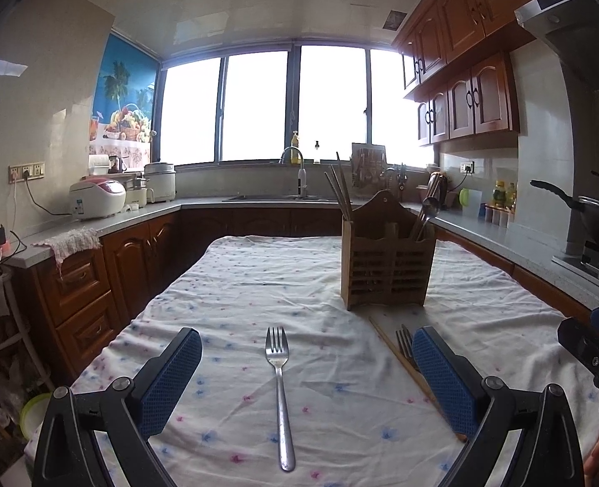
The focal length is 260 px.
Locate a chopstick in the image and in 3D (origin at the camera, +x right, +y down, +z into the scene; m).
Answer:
(408,365), at (0.125, 0.140, 0.252)

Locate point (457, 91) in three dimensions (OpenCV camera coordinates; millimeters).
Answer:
(951, -947, 1151)

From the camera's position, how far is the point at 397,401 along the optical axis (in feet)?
0.673

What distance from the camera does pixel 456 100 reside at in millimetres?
1182

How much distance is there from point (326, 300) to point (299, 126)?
196.6 cm

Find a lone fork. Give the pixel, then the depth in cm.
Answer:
(279, 391), 22.5 cm

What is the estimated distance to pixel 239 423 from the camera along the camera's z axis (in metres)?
0.182

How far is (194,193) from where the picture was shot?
2.106m

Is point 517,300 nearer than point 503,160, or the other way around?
point 517,300

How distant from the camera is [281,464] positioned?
0.143m

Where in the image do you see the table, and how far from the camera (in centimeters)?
(345, 428), 17.9 centimeters

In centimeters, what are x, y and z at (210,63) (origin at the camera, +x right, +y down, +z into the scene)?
(-86.0, -173.3, 190.7)

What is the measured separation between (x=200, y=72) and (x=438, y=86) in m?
2.071

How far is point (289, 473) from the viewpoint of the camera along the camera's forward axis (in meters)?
0.135

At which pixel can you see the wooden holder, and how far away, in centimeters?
(387, 262), 37.9 centimeters

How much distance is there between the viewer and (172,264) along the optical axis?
56.58 inches

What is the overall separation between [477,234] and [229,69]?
2.372m

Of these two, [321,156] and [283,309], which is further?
[321,156]

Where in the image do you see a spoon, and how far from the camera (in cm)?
(427, 214), 40.1 cm

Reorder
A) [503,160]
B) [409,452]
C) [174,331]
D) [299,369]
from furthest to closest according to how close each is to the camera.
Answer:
[503,160], [174,331], [299,369], [409,452]

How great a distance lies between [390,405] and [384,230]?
27.4cm

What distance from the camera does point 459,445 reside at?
13.7 cm
